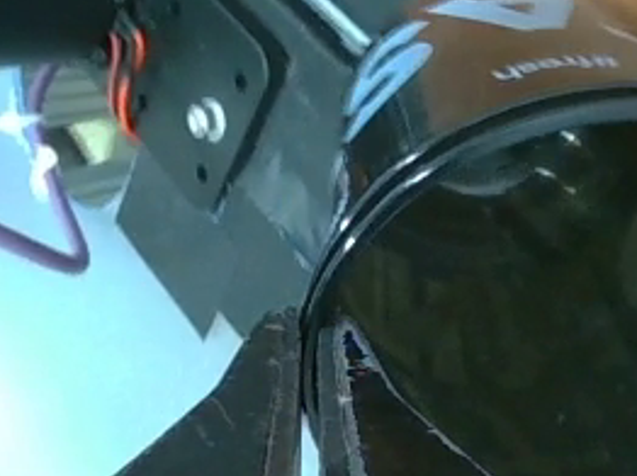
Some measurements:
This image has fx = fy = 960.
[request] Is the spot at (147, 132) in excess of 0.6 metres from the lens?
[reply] no
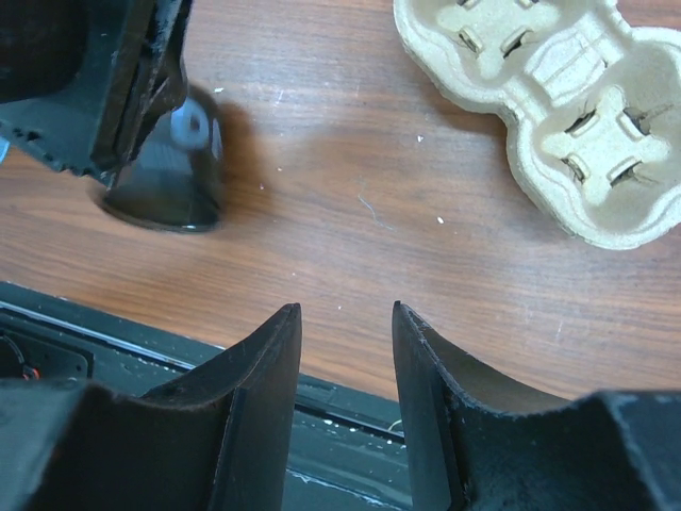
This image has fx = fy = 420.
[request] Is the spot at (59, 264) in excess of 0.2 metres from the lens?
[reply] yes
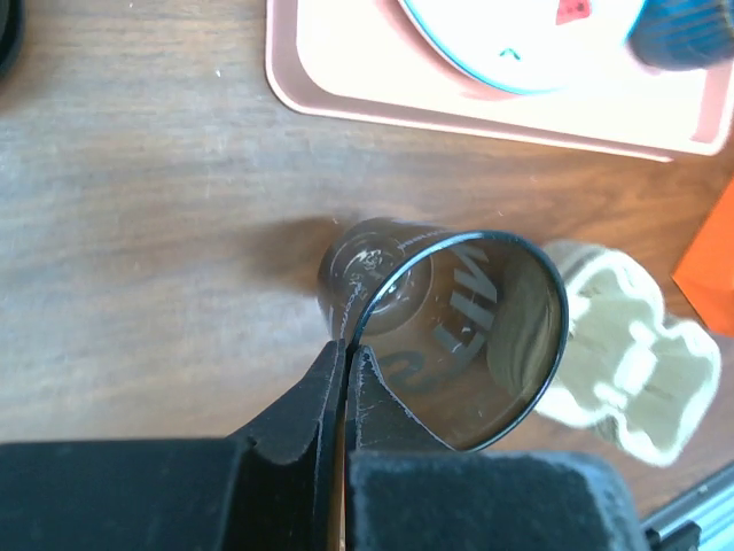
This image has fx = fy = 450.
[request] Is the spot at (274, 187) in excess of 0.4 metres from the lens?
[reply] no
